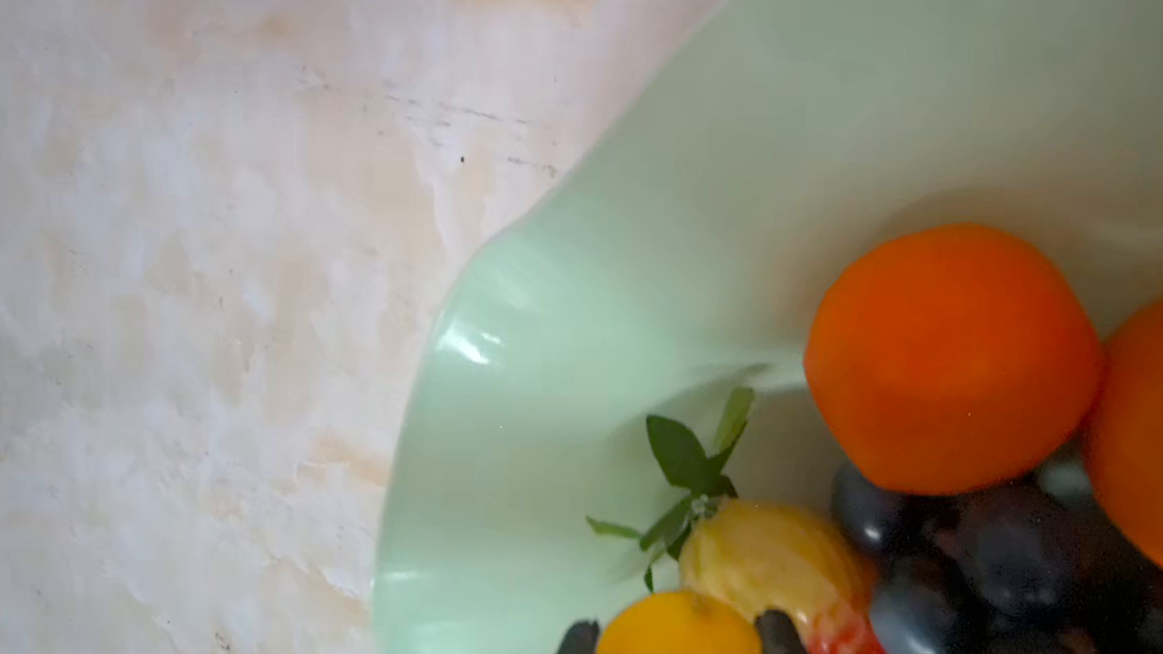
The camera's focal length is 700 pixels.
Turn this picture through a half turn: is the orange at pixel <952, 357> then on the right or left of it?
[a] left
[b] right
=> a
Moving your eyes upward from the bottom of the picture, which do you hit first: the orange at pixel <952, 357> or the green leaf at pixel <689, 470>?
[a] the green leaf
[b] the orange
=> a
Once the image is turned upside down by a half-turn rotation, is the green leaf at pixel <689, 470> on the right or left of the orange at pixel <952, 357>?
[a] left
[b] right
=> b
